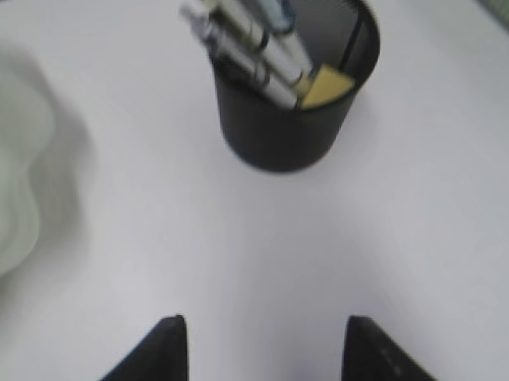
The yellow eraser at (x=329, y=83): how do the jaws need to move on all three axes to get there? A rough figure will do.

3 cm to the right, then 5 cm up, then 16 cm forward

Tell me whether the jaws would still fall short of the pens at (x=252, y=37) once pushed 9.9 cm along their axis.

yes

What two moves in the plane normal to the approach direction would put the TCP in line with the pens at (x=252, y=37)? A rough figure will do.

0 cm to the left, then 7 cm up

